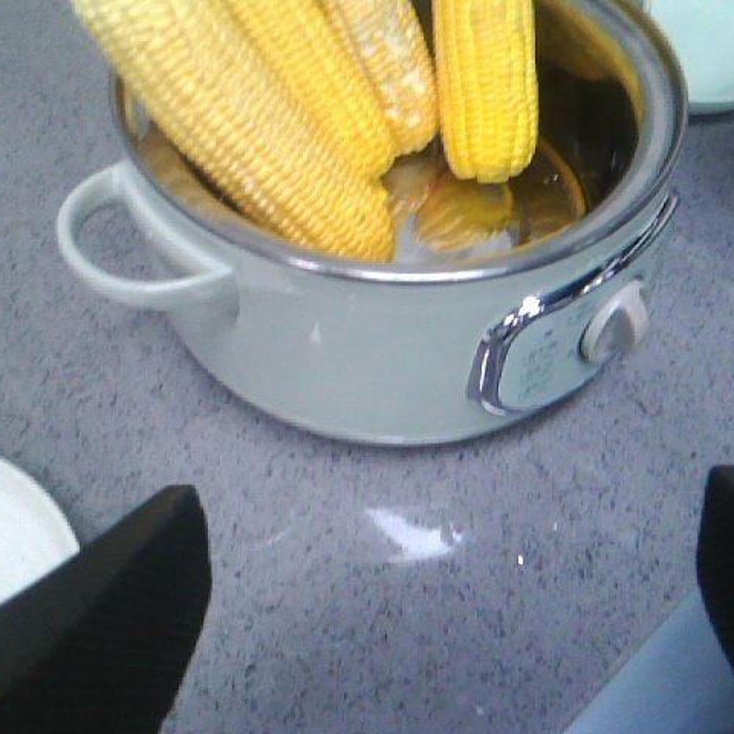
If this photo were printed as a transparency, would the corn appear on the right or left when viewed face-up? Right.
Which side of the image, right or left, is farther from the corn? Left.
